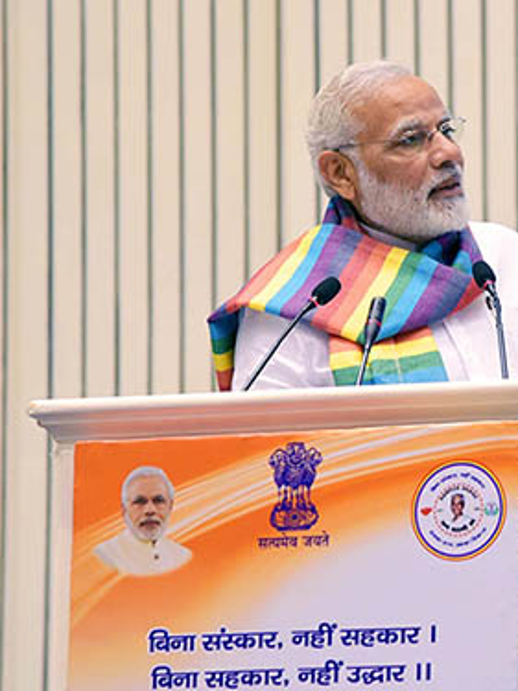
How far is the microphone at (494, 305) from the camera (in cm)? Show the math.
Edges: (476, 261), (509, 377)
Physical size across the line of sight ≈ 20.3 cm
Size in the image = √((509 − 476)² + (377 − 261)²) = 121 px
Focal length ≈ 3480 px
Distance from the camera = focal length × physical size ÷ size in the image = 3480 × 20.3 ÷ 121 = 583.8 cm
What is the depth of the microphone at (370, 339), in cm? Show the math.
Edges: (380, 296), (357, 386)
Physical size across the line of sight ≈ 14.6 cm
Size in the image = √((380 − 357)² + (386 − 296)²) = 93 px
Distance from the camera = focal length × physical size ÷ size in the image = 3480 × 14.6 ÷ 93 = 546.3 cm
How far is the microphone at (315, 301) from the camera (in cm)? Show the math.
Edges: (340, 282), (242, 388)
Physical size across the line of sight ≈ 23.1 cm
Size in the image = √((340 − 242)² + (388 − 282)²) = 144 px
Distance from the camera = focal length × physical size ÷ size in the image = 3480 × 23.1 ÷ 144 = 558.2 cm
